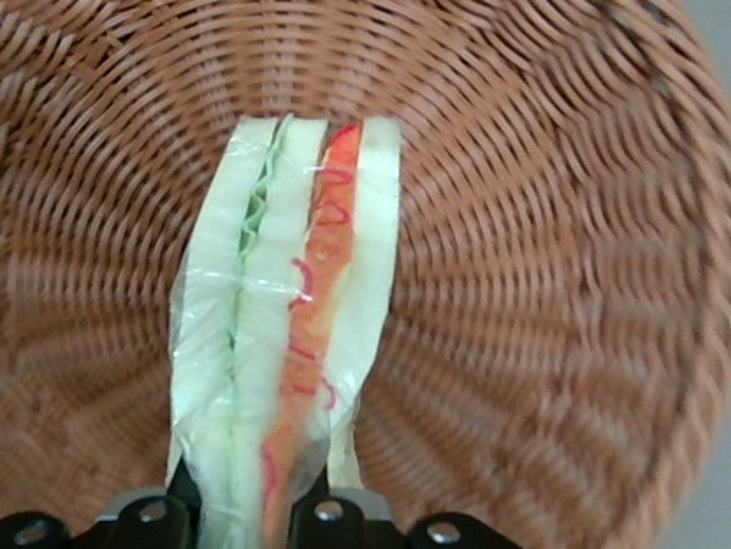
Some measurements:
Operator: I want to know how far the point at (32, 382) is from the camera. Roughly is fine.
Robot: 26 cm
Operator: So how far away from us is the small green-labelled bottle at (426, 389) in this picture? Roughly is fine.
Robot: not in the image
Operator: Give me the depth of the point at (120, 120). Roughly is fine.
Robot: 24 cm
